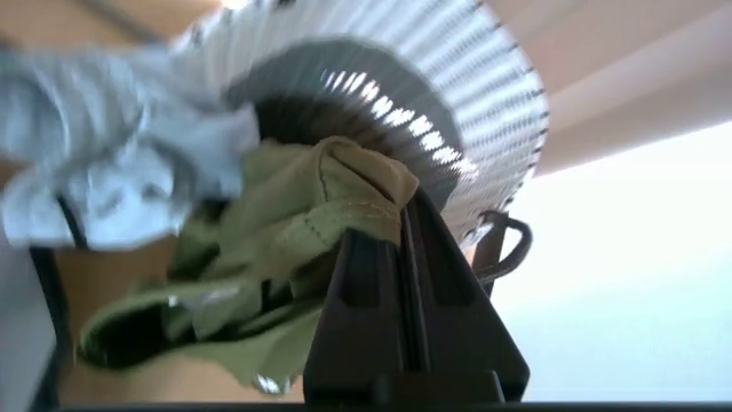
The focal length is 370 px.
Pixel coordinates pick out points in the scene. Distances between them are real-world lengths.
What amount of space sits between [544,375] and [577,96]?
551mm

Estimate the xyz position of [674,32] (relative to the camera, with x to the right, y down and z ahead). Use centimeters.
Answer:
(48.4, -27.1, 56.1)

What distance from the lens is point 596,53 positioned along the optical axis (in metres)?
0.63

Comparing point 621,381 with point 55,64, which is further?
point 621,381

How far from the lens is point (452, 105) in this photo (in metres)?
0.59

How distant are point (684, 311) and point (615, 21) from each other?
1.526ft

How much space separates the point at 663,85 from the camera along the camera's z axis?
63.6 centimetres

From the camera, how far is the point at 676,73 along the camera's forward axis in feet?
2.01

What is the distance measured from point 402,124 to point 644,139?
1.598 feet

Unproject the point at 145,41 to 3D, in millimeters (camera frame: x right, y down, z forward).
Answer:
(-387, -295, 648)

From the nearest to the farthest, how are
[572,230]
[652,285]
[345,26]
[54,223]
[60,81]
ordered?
[60,81] < [54,223] < [345,26] < [652,285] < [572,230]

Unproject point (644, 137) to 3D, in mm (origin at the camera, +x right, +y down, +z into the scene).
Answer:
(546, -134, 702)

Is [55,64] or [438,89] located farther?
[438,89]

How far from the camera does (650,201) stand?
0.66 metres

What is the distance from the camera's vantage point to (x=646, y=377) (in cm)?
56.3

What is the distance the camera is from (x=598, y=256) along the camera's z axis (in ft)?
2.30

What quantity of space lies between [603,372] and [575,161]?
439 mm

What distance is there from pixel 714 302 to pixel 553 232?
30.2cm

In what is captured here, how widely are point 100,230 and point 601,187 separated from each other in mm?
840

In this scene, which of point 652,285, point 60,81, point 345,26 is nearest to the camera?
point 60,81

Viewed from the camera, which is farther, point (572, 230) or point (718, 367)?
point (572, 230)

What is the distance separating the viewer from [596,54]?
634mm

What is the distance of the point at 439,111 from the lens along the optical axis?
1.977ft
